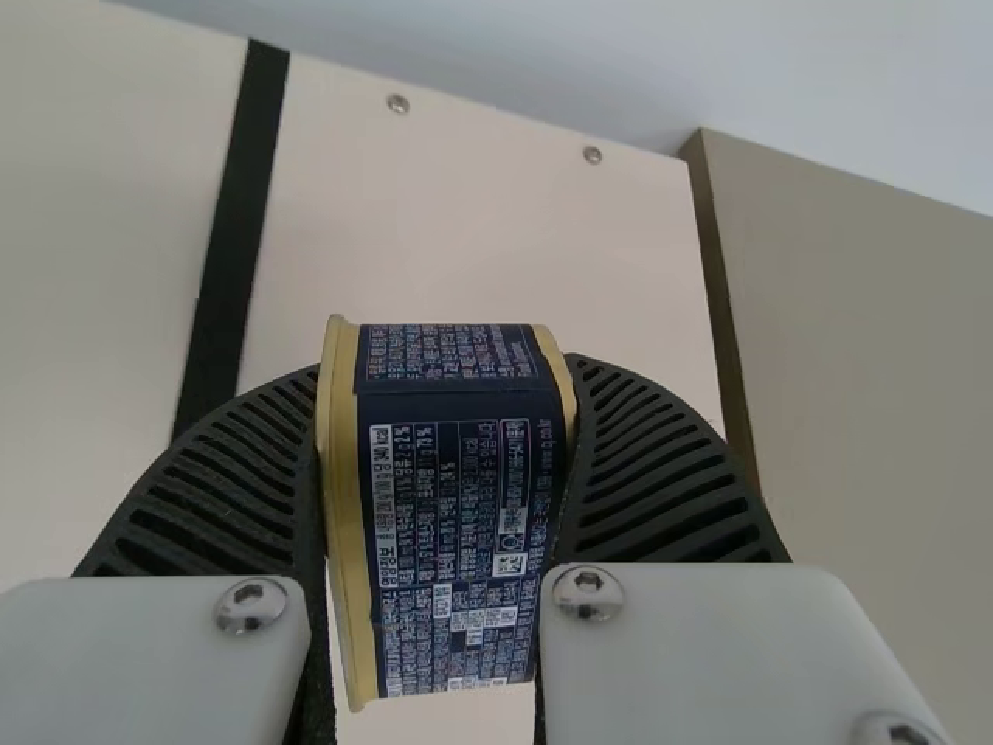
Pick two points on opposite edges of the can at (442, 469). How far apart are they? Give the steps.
Physical size ≈ 7.4 cm
Opposite edges: (432, 692), (450, 324)
Size in pixels = √((450 - 432)² + (692 - 324)²) = 368 px
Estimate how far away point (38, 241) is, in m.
0.279
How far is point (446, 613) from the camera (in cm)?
11.4
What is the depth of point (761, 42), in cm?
41.3
